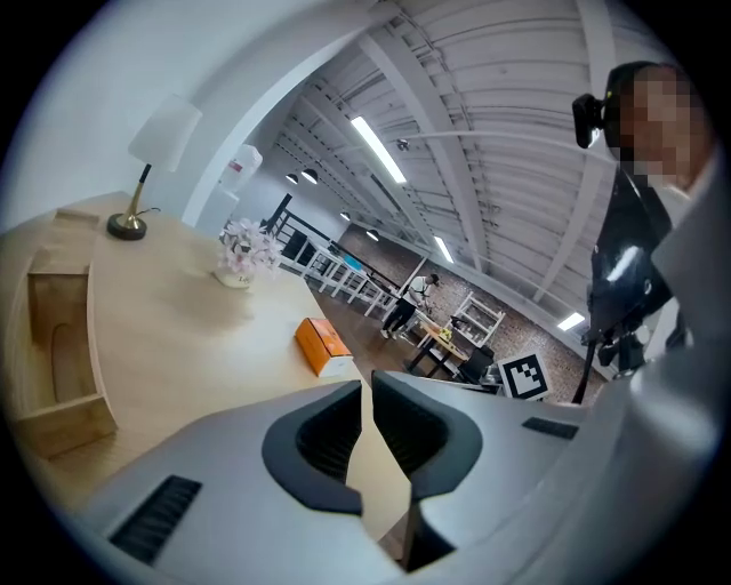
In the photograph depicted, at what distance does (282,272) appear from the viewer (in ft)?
2.689

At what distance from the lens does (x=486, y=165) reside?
1.694 meters

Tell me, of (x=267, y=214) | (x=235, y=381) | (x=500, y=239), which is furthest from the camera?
(x=267, y=214)

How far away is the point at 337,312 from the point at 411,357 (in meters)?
1.771

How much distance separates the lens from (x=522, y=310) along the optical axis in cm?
351.4

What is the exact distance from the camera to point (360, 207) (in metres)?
4.837

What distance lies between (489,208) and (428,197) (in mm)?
1371

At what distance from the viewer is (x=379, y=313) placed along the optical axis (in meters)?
4.644

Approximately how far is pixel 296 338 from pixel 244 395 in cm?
24.0

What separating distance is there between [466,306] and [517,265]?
169.3 cm

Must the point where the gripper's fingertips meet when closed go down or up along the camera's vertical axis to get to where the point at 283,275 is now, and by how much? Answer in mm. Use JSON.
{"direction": "up", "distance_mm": 114}

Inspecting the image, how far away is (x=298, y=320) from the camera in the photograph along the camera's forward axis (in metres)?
0.557

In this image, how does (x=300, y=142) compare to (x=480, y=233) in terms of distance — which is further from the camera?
(x=300, y=142)

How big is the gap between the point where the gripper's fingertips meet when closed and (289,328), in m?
0.453

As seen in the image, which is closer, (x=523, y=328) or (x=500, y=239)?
(x=500, y=239)

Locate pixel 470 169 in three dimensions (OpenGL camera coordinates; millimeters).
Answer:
(1442, 1696, -1959)

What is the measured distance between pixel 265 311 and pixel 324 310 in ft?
7.710

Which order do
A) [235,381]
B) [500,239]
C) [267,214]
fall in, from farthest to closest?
[267,214]
[500,239]
[235,381]

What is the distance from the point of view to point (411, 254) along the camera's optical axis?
16.123ft

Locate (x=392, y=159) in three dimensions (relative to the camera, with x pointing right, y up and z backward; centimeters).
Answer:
(31.9, 176.6, -202.1)

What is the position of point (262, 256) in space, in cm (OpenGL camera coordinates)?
(-28.7, 8.5, -41.4)

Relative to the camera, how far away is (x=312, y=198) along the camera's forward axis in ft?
14.521

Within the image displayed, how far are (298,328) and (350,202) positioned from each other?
5.043 m

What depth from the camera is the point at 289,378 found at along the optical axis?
0.328 m

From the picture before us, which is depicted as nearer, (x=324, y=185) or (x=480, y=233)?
(x=480, y=233)

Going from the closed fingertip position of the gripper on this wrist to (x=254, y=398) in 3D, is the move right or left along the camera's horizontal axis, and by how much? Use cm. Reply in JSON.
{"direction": "left", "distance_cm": 20.7}

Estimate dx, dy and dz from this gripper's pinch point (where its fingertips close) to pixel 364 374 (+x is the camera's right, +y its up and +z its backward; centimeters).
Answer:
(-5.5, -94.2, -175.0)
